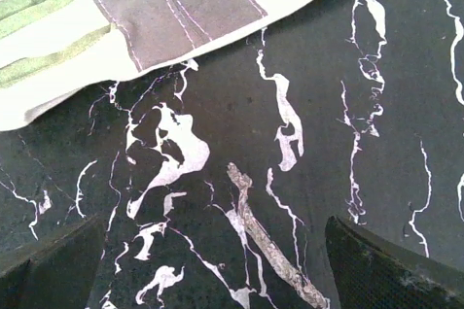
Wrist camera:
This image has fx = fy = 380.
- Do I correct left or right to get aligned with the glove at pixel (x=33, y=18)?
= left
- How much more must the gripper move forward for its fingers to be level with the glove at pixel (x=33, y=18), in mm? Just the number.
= 105
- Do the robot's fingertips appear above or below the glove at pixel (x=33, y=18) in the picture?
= below
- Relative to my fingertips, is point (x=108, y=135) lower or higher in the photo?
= higher
